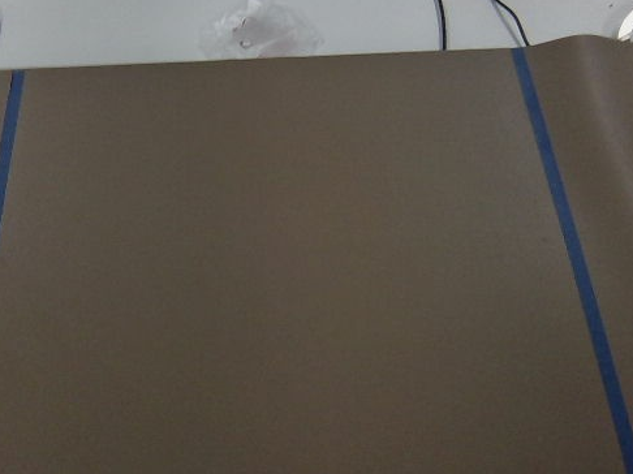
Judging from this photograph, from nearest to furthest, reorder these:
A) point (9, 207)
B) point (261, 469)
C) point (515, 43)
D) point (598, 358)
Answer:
point (261, 469) < point (598, 358) < point (9, 207) < point (515, 43)

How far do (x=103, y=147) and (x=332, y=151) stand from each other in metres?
0.170

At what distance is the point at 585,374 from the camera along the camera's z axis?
38.9cm

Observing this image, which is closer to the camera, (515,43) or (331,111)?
(331,111)

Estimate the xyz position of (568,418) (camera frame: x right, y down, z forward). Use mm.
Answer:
(154, 111, 377)

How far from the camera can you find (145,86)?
467 mm

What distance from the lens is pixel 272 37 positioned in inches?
25.34

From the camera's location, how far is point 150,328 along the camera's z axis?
38.8 centimetres

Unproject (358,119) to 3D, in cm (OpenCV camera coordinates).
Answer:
(3.2, -9.0, 46.1)

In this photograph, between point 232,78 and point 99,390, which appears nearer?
point 99,390

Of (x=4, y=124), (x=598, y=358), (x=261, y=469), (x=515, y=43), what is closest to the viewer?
(x=261, y=469)

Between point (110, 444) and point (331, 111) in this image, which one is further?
point (331, 111)

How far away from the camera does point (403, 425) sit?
1.216 ft

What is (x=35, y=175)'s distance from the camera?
431 mm

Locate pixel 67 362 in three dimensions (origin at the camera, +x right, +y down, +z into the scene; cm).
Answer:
(-15.8, 8.0, 37.7)

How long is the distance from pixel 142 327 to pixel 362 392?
5.79 inches

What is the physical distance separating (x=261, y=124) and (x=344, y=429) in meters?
0.228

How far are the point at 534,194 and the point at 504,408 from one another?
15.5 centimetres

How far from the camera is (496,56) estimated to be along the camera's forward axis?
49.1 centimetres

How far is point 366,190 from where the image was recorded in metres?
0.436

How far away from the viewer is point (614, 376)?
389 mm

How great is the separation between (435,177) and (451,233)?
0.045 m

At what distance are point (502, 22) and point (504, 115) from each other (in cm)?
24.5
